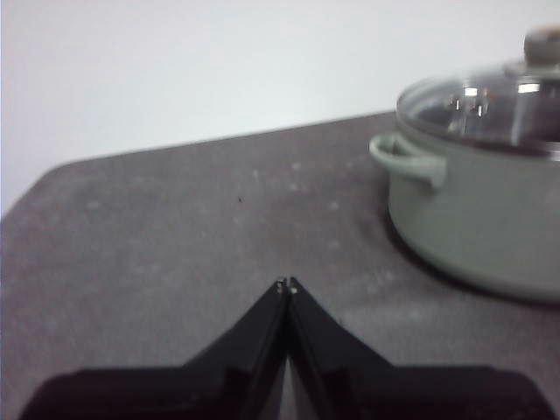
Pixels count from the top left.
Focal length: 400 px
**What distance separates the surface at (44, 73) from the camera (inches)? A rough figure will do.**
27 in

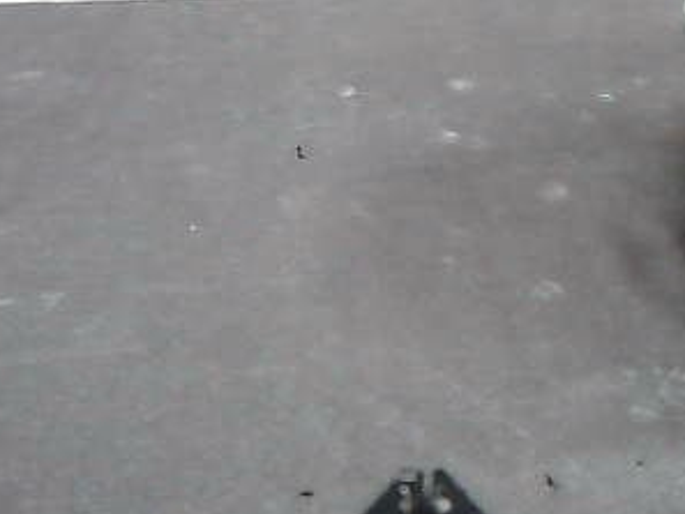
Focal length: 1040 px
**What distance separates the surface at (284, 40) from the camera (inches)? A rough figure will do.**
27 in

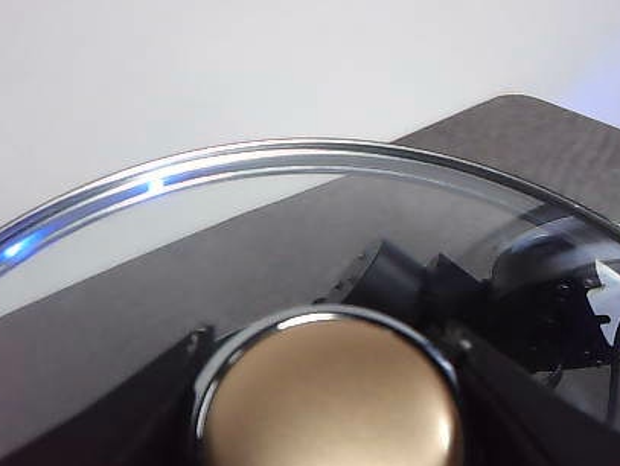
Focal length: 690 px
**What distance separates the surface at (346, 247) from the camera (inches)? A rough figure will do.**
8 in

